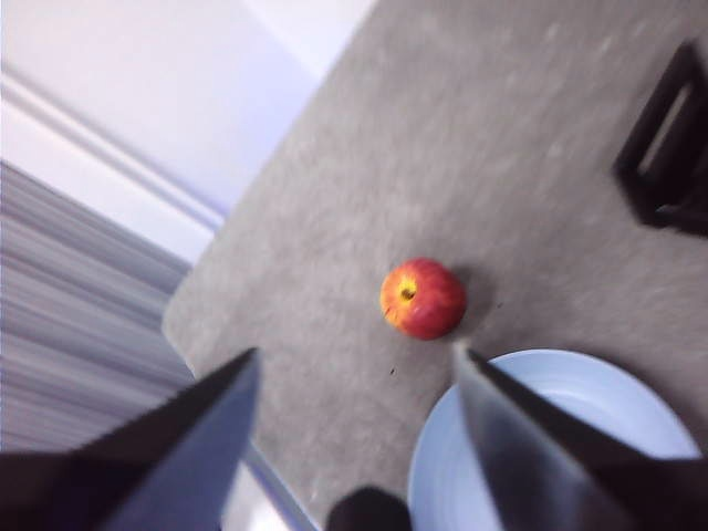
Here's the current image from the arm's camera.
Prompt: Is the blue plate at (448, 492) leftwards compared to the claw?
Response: No

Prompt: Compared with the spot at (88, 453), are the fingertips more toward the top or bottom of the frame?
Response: Top

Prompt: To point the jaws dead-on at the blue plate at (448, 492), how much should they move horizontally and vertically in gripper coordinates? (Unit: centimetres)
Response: 6.9cm to the right / 24.5cm down

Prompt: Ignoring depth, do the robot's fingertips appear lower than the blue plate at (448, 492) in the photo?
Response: No

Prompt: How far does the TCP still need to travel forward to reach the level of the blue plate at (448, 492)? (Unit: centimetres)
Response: 19.3cm

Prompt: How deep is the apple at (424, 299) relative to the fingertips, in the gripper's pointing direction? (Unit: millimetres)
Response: 274mm

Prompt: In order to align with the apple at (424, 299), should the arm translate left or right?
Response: Right

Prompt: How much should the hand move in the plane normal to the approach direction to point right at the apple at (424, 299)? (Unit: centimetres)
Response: 5.4cm to the right / 11.1cm down

